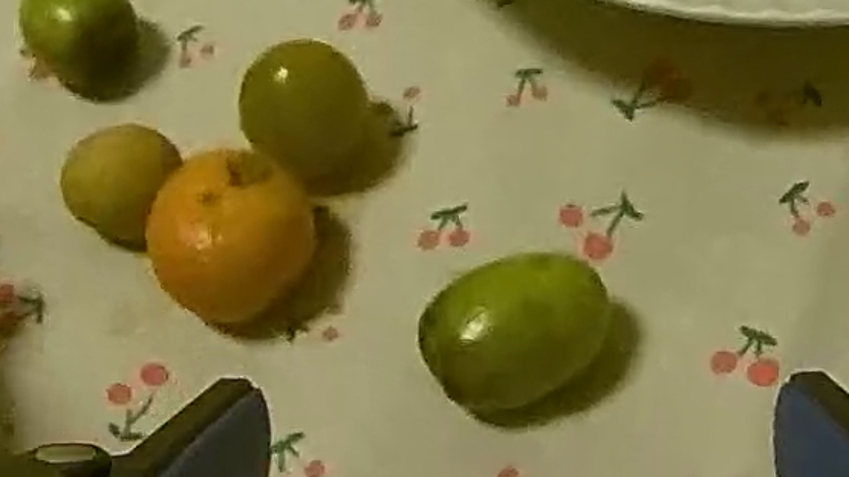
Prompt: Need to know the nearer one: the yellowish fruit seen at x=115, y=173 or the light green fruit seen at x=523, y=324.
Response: The light green fruit.

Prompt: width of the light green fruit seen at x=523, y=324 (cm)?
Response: About 3.4 centimetres.

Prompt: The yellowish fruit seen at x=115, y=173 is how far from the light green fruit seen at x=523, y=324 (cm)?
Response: About 9.5 centimetres.

